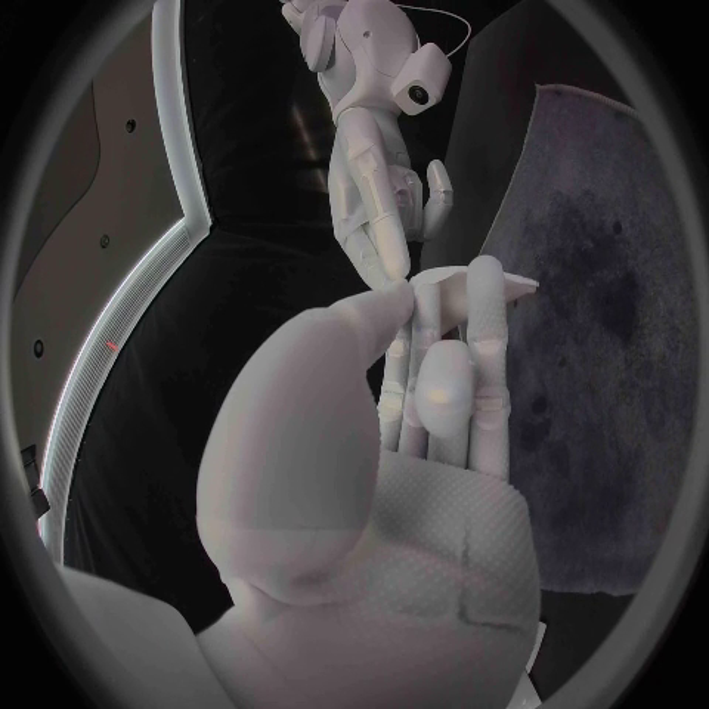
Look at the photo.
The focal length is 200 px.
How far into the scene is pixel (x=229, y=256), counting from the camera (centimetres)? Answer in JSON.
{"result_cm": 103}
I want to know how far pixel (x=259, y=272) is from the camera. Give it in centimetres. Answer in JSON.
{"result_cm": 103}
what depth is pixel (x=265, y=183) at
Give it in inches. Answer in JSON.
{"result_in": 38}
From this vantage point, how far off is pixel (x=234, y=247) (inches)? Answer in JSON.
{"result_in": 42}
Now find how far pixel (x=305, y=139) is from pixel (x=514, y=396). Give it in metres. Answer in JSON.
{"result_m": 1.22}
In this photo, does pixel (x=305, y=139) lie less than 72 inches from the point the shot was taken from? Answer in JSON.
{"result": true}
